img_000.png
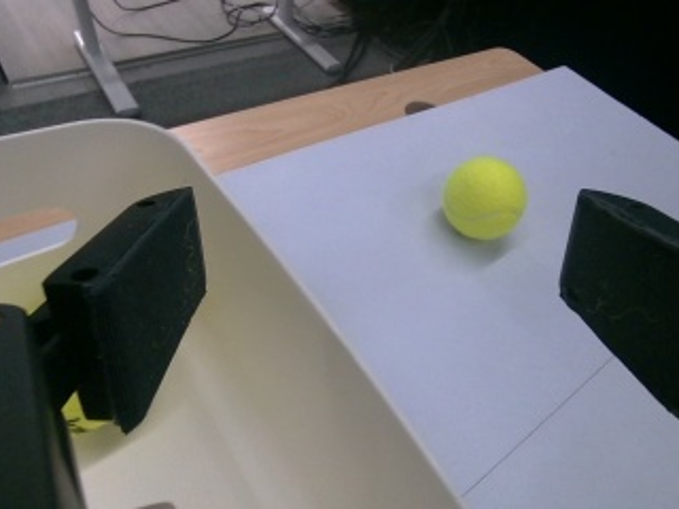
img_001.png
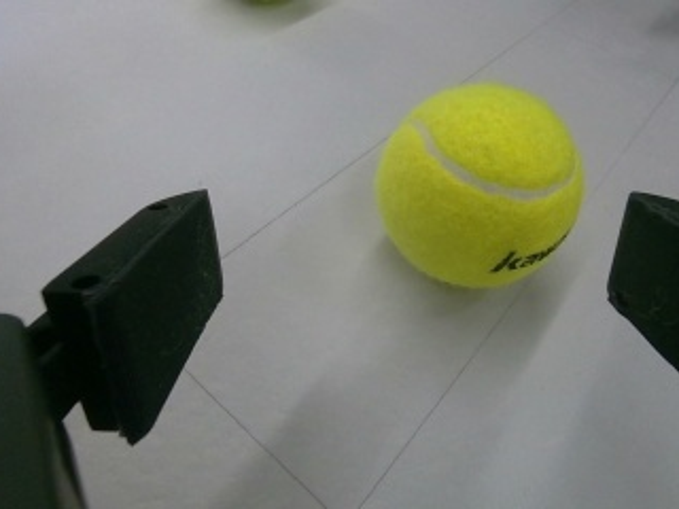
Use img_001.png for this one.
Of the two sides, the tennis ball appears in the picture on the right.
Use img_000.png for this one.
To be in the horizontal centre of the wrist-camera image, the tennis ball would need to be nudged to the left.
